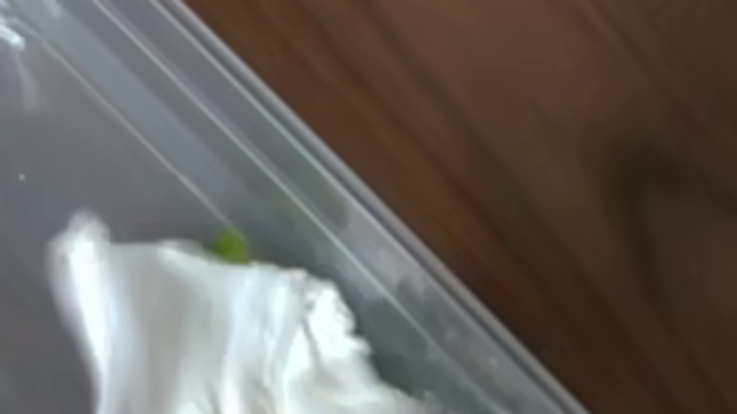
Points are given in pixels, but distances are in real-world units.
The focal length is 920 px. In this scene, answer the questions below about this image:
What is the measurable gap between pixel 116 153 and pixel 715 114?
225mm

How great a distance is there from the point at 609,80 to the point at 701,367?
0.113 metres

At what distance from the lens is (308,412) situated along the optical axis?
23.9cm

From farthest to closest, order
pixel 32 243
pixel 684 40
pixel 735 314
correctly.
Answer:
pixel 684 40 > pixel 735 314 > pixel 32 243

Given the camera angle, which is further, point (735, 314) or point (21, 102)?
point (735, 314)

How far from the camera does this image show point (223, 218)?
0.306m

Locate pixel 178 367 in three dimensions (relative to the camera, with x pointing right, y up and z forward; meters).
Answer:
(-0.051, -0.043, 0.246)

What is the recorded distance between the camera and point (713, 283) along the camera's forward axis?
0.332 m

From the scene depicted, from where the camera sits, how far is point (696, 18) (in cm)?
36.6

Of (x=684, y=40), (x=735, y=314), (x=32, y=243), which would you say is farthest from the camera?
(x=684, y=40)

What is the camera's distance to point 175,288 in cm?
25.2

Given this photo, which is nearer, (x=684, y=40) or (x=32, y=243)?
(x=32, y=243)

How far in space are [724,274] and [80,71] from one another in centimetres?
24.0

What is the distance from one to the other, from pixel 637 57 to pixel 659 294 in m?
0.094

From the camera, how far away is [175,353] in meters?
0.247

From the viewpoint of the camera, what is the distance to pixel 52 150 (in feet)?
0.994

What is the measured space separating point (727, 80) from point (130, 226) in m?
0.234

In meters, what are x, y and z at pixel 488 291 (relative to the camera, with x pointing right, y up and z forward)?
(0.042, -0.030, 0.317)

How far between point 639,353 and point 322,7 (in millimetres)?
170

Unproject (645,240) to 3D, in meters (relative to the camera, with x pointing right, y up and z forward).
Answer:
(0.102, -0.013, 0.333)

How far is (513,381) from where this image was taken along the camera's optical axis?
0.304m

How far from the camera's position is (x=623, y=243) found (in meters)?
0.331
